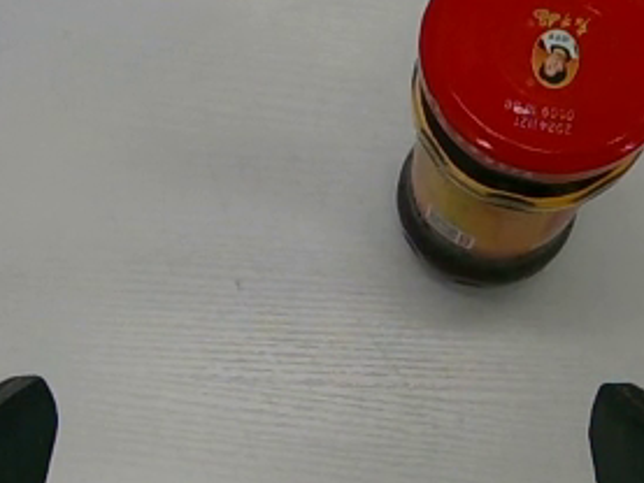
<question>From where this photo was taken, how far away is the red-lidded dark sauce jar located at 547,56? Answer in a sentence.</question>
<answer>The range from the camera to the red-lidded dark sauce jar located at 547,56 is 0.218 meters.</answer>
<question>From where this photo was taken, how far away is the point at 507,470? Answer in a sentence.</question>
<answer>The range from the camera to the point at 507,470 is 0.321 meters.</answer>
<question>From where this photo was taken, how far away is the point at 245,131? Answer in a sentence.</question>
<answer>The range from the camera to the point at 245,131 is 0.360 meters.</answer>
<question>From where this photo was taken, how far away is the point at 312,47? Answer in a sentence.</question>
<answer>The range from the camera to the point at 312,47 is 0.369 meters.</answer>
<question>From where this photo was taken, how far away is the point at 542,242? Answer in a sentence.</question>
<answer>The range from the camera to the point at 542,242 is 0.293 meters.</answer>
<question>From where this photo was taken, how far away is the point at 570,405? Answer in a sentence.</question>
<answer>The range from the camera to the point at 570,405 is 0.327 meters.</answer>
